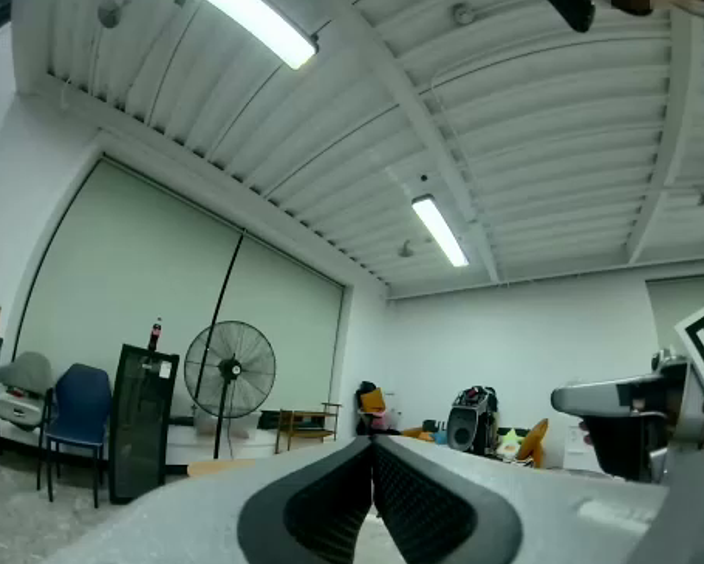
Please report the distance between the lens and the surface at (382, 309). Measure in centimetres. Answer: 416.7
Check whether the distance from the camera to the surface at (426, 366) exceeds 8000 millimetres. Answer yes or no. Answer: no
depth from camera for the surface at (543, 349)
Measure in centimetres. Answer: 240.7
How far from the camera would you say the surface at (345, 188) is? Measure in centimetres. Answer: 237.2
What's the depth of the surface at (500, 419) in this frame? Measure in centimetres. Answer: 235.4
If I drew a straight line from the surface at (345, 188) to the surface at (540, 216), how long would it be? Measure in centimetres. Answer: 209.9
